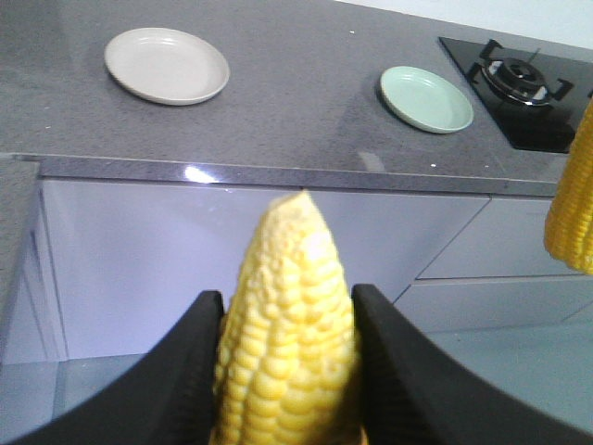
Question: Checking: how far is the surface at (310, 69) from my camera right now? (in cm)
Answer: Its depth is about 93.6 cm.

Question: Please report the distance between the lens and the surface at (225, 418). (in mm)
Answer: Approximately 98 mm.

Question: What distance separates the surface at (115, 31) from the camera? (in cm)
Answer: I'd estimate 82.3 cm.

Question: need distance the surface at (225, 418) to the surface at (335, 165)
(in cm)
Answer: The distance is about 69.4 cm.

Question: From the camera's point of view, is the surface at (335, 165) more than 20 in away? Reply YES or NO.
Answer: YES

